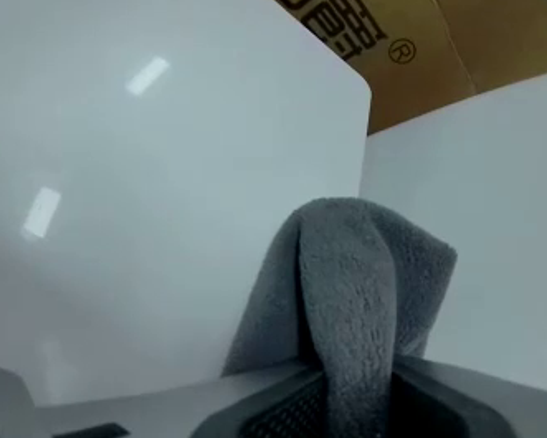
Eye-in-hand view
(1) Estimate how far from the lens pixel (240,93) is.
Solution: 13.7 centimeters
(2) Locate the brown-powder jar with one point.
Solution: The camera can't see the brown-powder jar from here.
